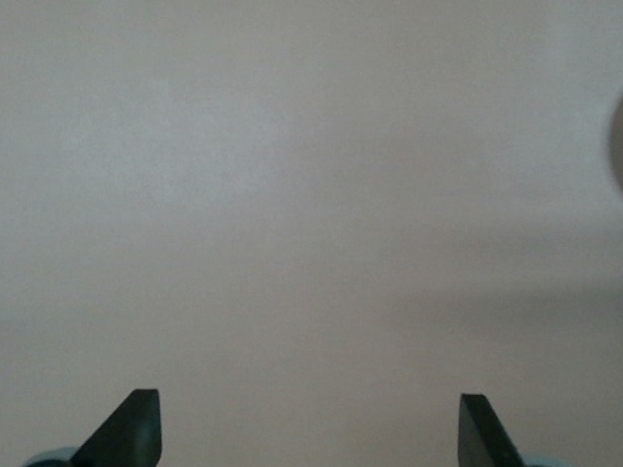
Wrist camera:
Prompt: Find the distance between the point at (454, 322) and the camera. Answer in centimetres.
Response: 59.5 cm

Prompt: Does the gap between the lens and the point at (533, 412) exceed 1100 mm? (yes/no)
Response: no

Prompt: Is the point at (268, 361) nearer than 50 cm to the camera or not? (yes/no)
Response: no

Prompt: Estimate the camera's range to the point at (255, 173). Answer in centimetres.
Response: 60.0 cm

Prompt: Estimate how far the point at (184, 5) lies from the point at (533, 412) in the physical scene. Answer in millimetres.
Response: 632 mm

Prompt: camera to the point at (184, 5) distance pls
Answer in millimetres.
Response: 592 mm

